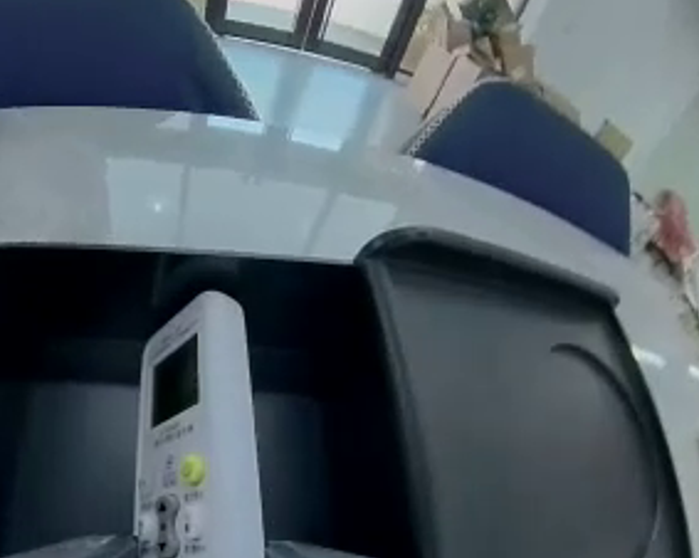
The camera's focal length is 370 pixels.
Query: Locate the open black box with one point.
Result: [35, 403]
